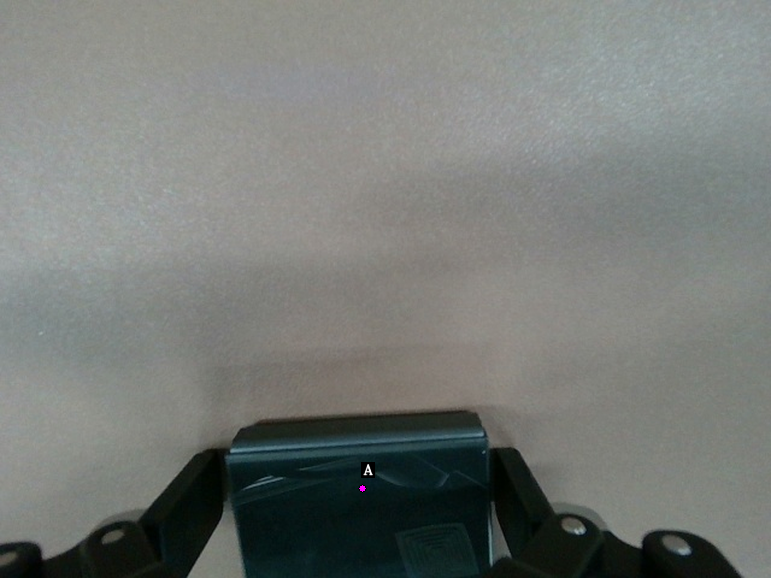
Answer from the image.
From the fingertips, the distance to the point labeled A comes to 0.039 m.
